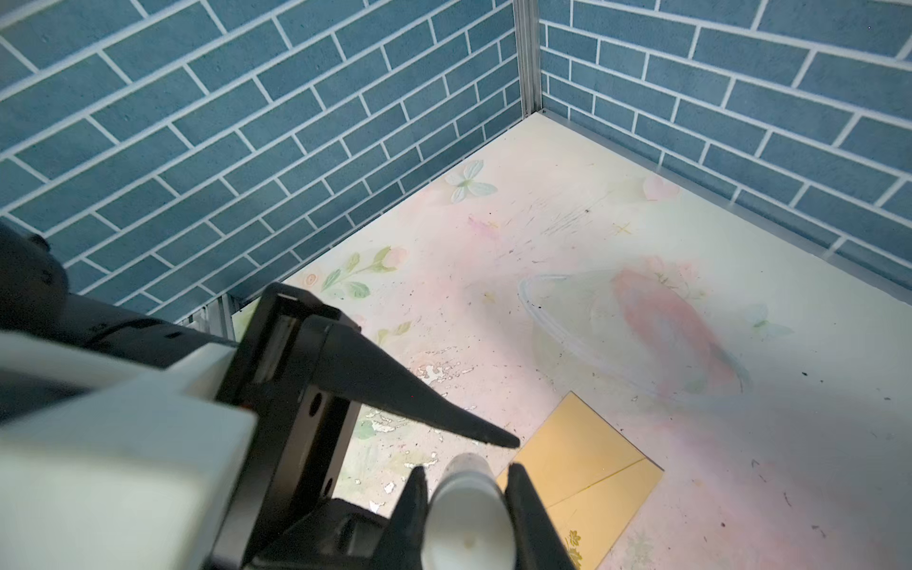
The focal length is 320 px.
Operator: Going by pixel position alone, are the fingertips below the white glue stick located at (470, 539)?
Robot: No.
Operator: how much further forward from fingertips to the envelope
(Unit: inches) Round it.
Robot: Along where the gripper points, the separation between its tips and the envelope is 6 inches.
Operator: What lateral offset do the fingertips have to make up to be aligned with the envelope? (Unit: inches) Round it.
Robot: Compared with the fingertips, the envelope sits off to the side by 5 inches right.
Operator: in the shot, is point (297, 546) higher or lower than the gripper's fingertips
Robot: Point (297, 546) is lower in the shot.
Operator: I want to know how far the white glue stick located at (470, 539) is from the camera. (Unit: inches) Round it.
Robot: From the viewpoint of this photo, the white glue stick is 3 inches away.
